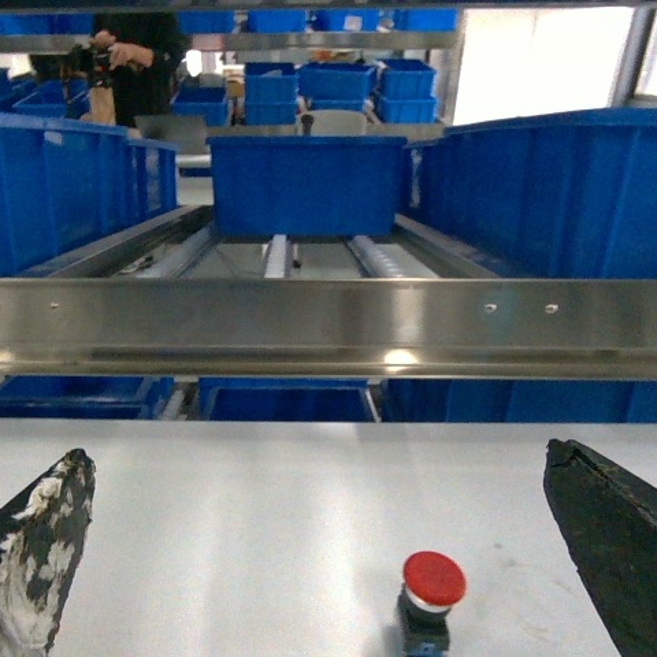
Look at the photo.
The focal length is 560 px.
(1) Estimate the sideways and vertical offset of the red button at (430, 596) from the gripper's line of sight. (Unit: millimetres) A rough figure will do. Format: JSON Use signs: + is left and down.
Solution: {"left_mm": -85, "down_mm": 228}
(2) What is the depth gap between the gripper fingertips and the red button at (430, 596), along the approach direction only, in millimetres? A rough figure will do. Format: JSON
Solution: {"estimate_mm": 130}
